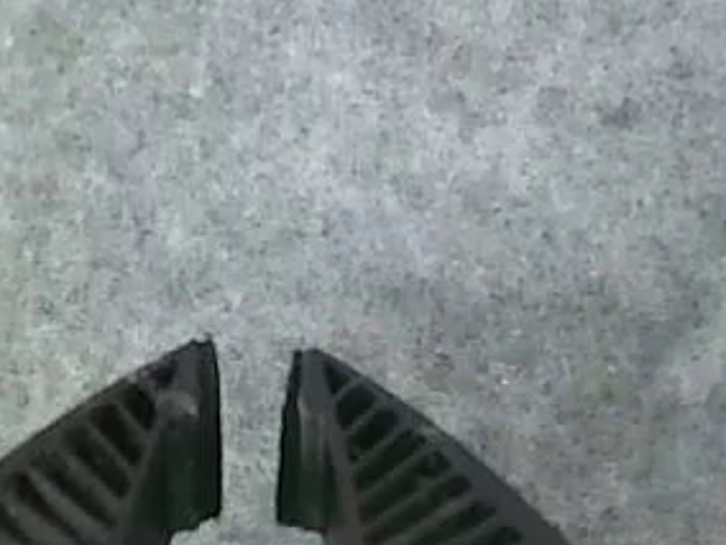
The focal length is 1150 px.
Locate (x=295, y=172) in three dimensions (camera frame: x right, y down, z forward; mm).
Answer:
(-10, -14, 165)

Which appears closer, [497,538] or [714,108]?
[497,538]

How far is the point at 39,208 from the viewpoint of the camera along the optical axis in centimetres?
16.3

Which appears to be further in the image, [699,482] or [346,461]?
[699,482]

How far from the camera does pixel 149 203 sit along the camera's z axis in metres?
0.163

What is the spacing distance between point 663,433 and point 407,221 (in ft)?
0.148

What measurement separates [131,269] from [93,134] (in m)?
0.021

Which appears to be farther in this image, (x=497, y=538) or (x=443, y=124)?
(x=443, y=124)

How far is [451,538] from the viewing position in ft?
0.340

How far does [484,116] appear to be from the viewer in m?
0.167

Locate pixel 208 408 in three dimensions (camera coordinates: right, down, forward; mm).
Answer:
(-17, 15, 126)

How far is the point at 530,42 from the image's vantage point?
0.169 meters

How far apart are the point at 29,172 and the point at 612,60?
0.086m

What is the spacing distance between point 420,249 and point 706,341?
0.135 ft

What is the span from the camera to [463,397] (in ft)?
0.526

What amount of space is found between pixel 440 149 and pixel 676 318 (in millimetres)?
40

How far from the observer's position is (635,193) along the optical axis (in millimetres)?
166

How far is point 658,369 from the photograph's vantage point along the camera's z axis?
0.162 metres

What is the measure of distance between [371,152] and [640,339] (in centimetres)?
4.6

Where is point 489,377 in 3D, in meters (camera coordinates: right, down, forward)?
(0.017, 0.014, 0.161)

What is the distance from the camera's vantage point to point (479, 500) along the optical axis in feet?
0.353
